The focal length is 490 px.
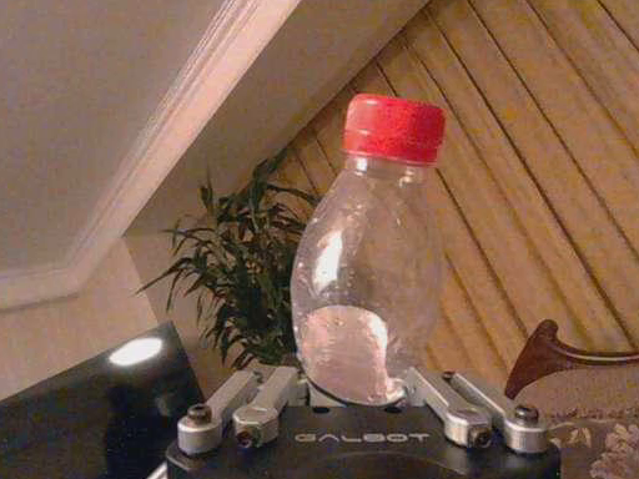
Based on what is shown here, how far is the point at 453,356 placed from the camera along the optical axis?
2431 mm

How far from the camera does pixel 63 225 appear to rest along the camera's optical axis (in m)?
2.87

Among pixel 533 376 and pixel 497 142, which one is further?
pixel 497 142

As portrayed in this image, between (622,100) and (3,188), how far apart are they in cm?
267.0

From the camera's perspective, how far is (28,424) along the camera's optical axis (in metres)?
2.11

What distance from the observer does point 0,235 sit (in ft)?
8.62

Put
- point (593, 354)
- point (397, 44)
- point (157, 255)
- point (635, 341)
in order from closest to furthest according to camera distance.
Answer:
point (593, 354), point (635, 341), point (397, 44), point (157, 255)

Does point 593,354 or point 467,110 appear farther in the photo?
point 467,110

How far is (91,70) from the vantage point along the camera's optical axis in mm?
1914

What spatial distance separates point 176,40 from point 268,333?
1291mm

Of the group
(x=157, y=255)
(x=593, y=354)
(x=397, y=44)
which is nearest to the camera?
(x=593, y=354)

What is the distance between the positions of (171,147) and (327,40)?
35.62 inches

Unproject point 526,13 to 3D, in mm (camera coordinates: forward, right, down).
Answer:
(2003, 846, -928)

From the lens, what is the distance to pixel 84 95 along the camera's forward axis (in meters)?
2.02

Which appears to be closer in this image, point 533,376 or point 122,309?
point 533,376

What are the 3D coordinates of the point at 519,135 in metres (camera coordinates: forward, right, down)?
(2.076, 0.852, -0.443)

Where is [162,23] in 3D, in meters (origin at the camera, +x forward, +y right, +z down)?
(1.886, -0.601, -0.832)

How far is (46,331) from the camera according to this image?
3.13 meters

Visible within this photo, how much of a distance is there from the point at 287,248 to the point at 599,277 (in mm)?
1319

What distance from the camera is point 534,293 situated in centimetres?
212.7

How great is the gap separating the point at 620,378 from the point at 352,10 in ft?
5.39

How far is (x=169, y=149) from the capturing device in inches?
94.89

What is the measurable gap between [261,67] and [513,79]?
1.06 meters
